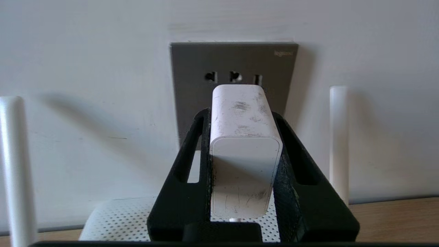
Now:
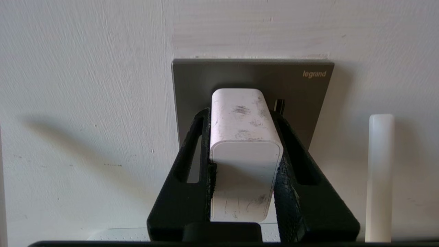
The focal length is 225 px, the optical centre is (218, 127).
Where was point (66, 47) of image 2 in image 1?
[80, 34]
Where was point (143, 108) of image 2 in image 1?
[145, 86]
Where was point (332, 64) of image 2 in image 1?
[297, 45]
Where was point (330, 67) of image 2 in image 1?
[295, 47]
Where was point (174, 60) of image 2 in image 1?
[171, 44]
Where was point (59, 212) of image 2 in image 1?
[69, 185]
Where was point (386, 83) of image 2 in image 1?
[341, 60]
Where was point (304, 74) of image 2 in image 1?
[275, 53]
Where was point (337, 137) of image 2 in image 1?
[306, 107]
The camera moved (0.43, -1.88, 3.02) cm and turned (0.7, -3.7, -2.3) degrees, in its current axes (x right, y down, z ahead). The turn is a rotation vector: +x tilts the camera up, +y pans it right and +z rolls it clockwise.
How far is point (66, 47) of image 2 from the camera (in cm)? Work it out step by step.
Match in image 1: (80, 34)
Lens distortion: small
With the camera's turn undone = (80, 34) rotated by (-0.7, 3.7, 2.3) degrees = (103, 35)
Parallax in x = 103 − 66 = 37 px
Pixels from centre = 103 − 218 = -115 px
Depth = (focal length × move right − pixels from centre × move ahead) ÷ parallax = (225 × 0.43 − (-115) × 3.02) ÷ 37 = (96.75 − (-347.3)) ÷ 37 = 444.05 ÷ 37 = 12.0 cm
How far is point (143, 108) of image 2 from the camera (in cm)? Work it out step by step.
Match in image 1: (145, 86)
Lens distortion: small
With the camera's turn undone = (145, 86) rotated by (-0.7, 3.7, 2.3) degrees = (162, 87)
Parallax in y = 87 − 108 = -21 px
Pixels from centre = 87 − 127 = -40 px
Depth = (focal length × move down − pixels from centre × move ahead) ÷ parallax = (225 × (-1.88) − (-40) × 3.02) ÷ (-21) = (-423 − (-120.8)) ÷ (-21) = -302.2 ÷ (-21) = 14.4 cm
